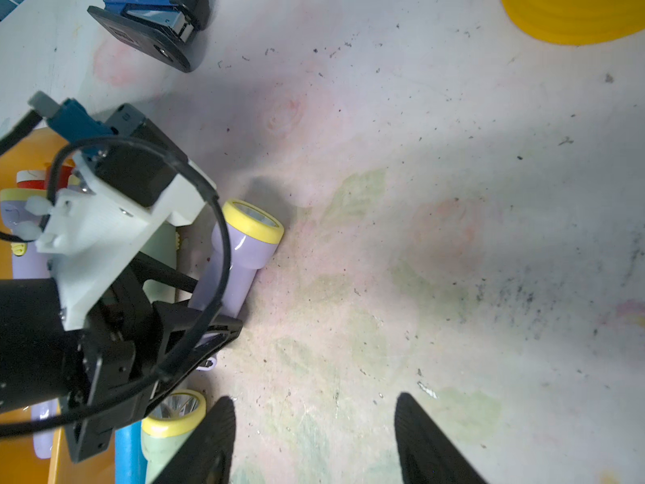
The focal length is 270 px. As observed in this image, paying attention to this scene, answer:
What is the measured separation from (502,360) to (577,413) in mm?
36

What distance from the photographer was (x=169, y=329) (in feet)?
0.426

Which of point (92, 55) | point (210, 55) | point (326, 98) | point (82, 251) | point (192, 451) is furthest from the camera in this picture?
point (92, 55)

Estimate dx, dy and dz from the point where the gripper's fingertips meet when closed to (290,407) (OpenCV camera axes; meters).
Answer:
(-0.020, 0.062, 0.105)

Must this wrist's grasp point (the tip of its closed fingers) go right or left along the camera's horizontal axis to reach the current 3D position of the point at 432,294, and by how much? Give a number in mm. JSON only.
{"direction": "right", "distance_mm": 72}

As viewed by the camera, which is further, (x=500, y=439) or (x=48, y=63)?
(x=48, y=63)

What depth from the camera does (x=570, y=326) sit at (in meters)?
0.146

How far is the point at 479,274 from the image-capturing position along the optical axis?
16.3 centimetres

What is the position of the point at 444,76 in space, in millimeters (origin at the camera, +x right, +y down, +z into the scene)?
(77, -98, 182)

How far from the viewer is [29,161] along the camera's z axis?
0.925 ft

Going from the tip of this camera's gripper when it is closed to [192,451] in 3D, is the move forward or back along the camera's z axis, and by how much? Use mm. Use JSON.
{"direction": "back", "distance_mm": 27}

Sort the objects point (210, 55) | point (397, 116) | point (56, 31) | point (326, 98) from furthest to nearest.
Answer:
point (56, 31)
point (210, 55)
point (326, 98)
point (397, 116)

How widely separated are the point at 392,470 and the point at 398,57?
253mm

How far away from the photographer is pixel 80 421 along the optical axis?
0.103m

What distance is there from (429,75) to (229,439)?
0.214 m

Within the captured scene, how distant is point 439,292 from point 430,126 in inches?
3.87

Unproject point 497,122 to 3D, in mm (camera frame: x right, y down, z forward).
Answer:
(102, -65, 168)

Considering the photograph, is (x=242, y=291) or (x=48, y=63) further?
(x=48, y=63)

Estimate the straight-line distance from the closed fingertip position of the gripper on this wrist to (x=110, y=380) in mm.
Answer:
87

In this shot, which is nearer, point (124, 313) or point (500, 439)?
point (124, 313)

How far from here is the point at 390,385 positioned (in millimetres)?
174

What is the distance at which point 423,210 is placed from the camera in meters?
0.178

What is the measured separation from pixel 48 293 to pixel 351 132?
0.191 meters

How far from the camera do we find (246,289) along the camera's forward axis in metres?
0.198

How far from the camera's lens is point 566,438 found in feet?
0.463

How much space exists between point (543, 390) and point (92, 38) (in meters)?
0.573

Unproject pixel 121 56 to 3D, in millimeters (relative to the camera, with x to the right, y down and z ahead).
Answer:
(-245, -210, 323)
